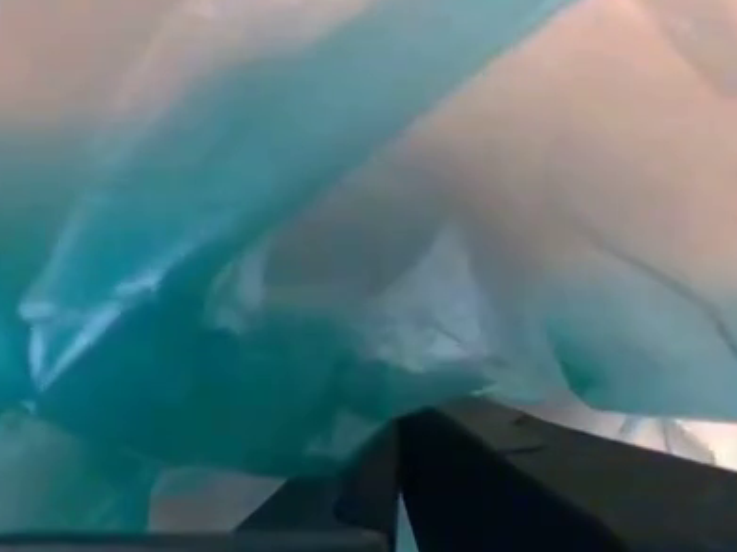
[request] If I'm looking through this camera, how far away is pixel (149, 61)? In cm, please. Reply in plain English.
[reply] Pixel (149, 61) sits about 11.9 cm away.
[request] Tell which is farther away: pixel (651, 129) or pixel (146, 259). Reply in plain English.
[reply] Pixel (651, 129) sits farther back.
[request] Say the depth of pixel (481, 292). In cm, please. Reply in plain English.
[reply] Roughly 13.1 cm.
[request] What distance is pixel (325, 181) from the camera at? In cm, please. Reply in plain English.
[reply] I'd say 12.5 cm.
